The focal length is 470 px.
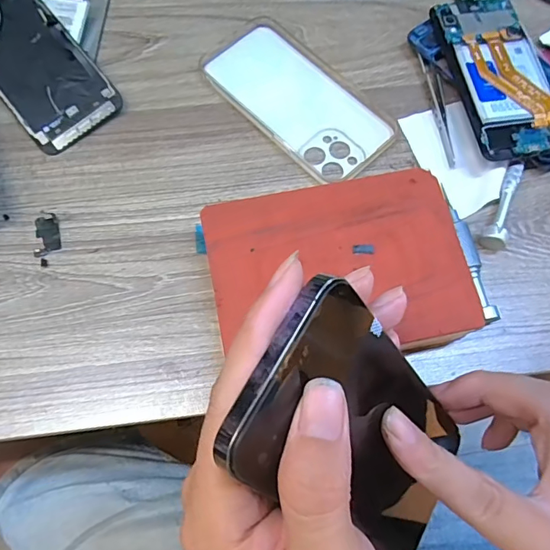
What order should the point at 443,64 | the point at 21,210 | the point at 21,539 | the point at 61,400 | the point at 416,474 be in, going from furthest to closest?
the point at 21,539
the point at 443,64
the point at 21,210
the point at 61,400
the point at 416,474

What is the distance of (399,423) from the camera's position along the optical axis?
19.8 cm

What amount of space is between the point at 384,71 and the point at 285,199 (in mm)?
170

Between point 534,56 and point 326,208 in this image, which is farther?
point 534,56

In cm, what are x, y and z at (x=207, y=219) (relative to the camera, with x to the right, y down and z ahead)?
(-4.4, -3.6, 30.8)

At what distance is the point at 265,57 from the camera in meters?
0.396

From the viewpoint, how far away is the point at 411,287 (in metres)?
0.300

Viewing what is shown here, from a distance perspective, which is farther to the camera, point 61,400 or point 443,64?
point 443,64

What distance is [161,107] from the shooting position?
385mm

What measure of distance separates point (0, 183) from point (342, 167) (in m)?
0.261

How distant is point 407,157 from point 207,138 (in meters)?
0.159

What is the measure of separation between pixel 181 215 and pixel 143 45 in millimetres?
165

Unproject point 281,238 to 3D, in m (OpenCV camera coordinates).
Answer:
(0.004, -0.024, 0.304)

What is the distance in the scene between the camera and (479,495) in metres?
0.194

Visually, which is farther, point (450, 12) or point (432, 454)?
point (450, 12)

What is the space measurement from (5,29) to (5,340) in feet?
0.838

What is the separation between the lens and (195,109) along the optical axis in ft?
1.264

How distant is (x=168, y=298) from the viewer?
13.10 inches

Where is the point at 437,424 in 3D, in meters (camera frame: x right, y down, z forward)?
(0.091, 0.084, 0.265)

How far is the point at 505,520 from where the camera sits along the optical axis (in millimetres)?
191

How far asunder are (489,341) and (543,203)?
119 millimetres

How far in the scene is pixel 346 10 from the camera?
420mm

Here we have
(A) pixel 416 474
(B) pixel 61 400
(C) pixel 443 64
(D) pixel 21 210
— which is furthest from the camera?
(C) pixel 443 64
